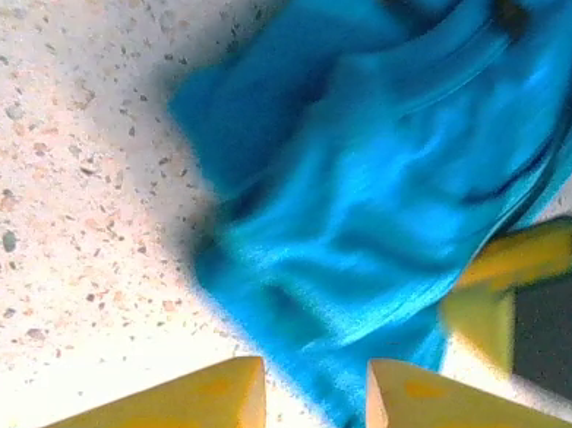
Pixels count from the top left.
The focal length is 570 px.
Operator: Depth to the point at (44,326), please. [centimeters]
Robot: Somewhere near 16.3 cm.
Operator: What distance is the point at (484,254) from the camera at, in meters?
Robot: 0.253 m from the camera.
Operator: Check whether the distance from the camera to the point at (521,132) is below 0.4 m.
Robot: Yes
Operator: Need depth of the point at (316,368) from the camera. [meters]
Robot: The depth is 0.219 m.
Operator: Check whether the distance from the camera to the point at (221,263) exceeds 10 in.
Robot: No
